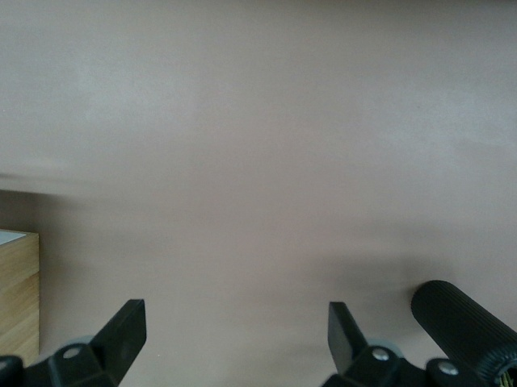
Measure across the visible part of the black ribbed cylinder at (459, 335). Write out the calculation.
True span ~ 8.8 cm
Endpoints: (446, 353), (482, 307)
Span in the image = sqrt((482 - 446)**2 + (353 - 307)**2) = 58 px
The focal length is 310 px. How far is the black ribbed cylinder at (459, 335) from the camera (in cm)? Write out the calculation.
Distance = focal length * true span / span in the image = 310 * 8.8 / 58 = 47.0 cm
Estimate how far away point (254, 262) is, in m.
0.57
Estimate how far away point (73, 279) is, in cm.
58.4
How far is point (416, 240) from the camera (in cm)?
56.0
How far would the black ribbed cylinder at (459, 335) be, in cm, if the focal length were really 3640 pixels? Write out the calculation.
Distance = focal length * true span / span in the image = 3640 * 8.8 / 58 = 552.3 cm
